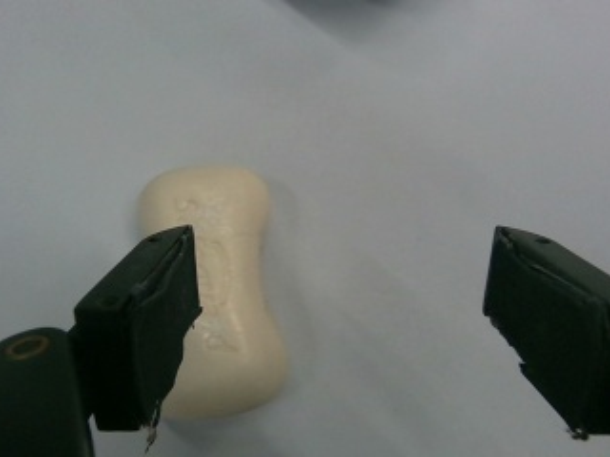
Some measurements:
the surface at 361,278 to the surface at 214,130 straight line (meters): 0.096
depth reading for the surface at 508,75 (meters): 0.213
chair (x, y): No chair in view.
